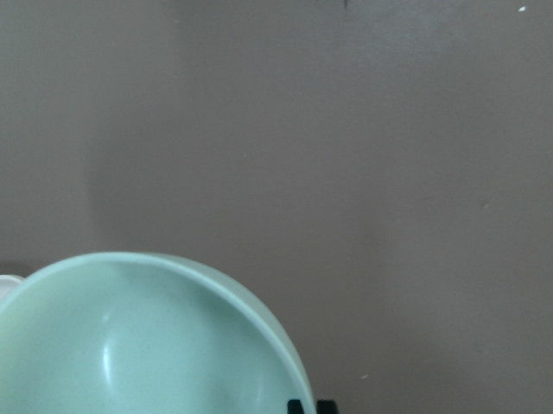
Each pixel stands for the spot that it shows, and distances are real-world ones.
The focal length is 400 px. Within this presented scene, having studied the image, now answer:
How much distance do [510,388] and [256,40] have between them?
0.284m

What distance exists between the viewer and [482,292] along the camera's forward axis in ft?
0.836

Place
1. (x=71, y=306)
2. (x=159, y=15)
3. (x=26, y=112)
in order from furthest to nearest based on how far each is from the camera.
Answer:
(x=26, y=112)
(x=159, y=15)
(x=71, y=306)

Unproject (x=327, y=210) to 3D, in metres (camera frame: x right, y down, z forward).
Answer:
(0.034, 0.003, 0.272)

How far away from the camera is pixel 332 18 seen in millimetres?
265

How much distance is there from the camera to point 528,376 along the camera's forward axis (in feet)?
0.826

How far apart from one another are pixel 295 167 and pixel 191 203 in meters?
0.080

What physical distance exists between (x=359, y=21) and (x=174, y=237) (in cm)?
19.7

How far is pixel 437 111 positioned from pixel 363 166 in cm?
5.8

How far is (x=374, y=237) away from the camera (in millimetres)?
266

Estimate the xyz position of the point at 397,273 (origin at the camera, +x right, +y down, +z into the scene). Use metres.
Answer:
(0.079, 0.045, 0.265)

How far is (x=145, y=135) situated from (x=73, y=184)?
0.232 ft

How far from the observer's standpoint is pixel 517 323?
0.252 metres

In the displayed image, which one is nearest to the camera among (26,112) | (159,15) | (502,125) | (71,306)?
(71,306)

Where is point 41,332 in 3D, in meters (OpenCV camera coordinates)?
(-0.113, 0.061, 0.191)

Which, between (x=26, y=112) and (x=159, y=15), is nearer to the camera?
(x=159, y=15)

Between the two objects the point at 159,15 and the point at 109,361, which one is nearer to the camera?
the point at 109,361

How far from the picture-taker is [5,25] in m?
0.314

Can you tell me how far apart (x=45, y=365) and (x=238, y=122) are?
18.3 centimetres

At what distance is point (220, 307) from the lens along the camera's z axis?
204 mm

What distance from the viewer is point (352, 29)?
26.3 centimetres

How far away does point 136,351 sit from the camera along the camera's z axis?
20.0cm
